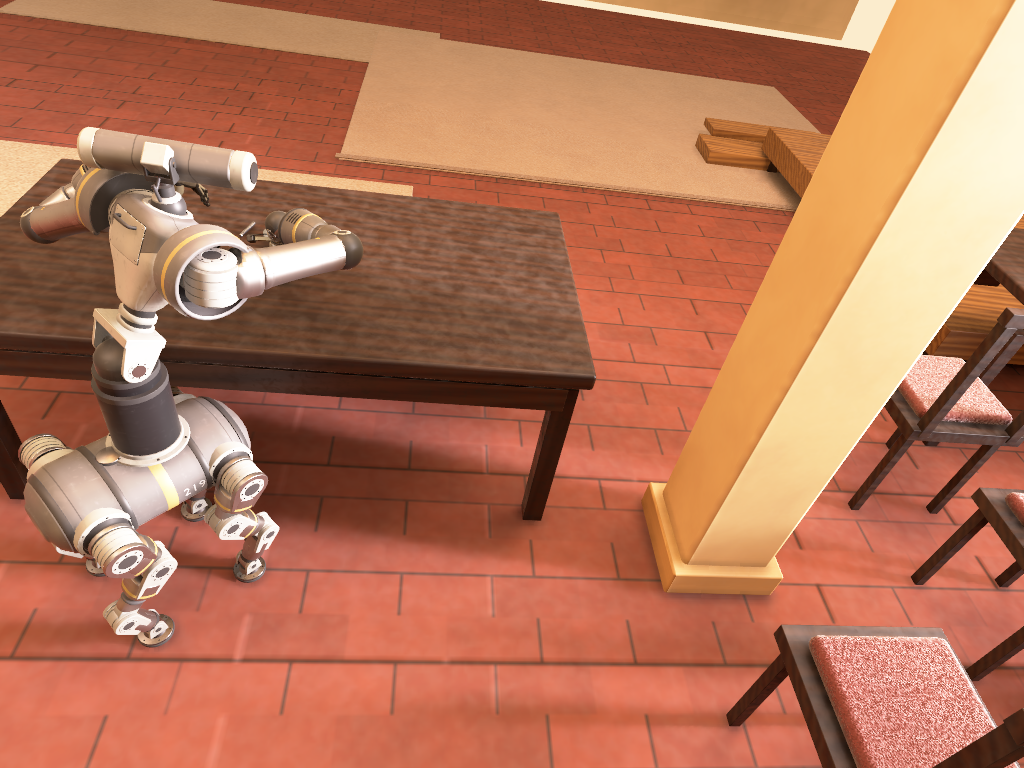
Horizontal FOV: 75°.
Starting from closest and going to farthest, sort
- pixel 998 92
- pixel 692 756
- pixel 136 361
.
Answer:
pixel 998 92
pixel 136 361
pixel 692 756

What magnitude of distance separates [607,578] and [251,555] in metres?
1.18

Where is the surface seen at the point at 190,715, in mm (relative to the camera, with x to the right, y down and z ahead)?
(-870, 897, 1796)

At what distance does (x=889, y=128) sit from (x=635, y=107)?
5.02 m

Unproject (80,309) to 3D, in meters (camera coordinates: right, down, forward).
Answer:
(-1.182, -0.204, 1.817)

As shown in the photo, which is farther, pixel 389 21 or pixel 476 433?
pixel 389 21

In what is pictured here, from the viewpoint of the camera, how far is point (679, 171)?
5.04m

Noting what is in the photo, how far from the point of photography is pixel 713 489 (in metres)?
2.06

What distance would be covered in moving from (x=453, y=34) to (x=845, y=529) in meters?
6.28

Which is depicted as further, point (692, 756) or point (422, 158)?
point (422, 158)

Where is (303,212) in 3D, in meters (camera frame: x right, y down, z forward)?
(-0.541, -0.445, 1.721)

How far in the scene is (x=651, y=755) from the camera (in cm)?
189.7

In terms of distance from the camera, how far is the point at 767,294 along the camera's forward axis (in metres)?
1.82

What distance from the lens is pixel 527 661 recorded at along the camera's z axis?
2.05 meters

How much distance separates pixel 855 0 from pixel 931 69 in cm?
1002.7

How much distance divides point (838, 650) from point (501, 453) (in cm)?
139.6

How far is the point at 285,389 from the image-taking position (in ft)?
6.21

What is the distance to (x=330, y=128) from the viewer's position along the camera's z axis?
472.3 centimetres

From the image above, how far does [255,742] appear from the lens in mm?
1772

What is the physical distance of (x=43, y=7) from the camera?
5.63m

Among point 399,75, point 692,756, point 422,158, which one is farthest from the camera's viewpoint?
point 399,75

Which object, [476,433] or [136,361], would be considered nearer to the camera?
[136,361]

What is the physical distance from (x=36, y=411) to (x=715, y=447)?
244.6 cm
